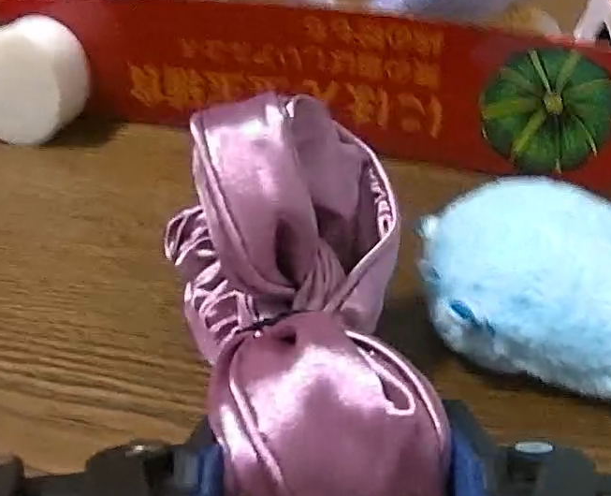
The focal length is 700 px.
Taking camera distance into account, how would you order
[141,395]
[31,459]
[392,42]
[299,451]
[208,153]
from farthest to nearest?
1. [392,42]
2. [141,395]
3. [31,459]
4. [208,153]
5. [299,451]

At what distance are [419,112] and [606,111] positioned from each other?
82 millimetres

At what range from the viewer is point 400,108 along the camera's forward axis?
0.992 ft

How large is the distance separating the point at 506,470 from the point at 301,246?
0.07m

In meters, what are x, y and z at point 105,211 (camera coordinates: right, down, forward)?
(-0.083, -0.015, 0.280)

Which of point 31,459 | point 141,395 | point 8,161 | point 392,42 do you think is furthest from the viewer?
point 8,161

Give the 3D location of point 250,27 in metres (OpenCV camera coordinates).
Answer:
(-0.025, -0.098, 0.301)

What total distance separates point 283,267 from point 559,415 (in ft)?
0.31

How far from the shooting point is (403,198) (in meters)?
0.29

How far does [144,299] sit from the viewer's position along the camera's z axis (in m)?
0.23

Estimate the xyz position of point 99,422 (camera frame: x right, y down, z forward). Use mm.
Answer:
(-58, 48, 185)

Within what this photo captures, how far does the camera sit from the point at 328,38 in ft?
0.96

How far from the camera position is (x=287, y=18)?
0.29 m

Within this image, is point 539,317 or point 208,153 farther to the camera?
point 539,317

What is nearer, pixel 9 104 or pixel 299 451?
pixel 299 451

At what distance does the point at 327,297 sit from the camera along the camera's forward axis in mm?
154

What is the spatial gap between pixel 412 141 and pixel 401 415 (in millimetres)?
211

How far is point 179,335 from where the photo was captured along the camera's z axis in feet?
0.71

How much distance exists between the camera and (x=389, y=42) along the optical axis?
28.6 centimetres

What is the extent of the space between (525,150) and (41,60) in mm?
228

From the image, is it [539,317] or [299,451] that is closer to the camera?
[299,451]

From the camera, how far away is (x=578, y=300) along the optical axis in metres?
0.18

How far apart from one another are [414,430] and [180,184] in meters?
0.20
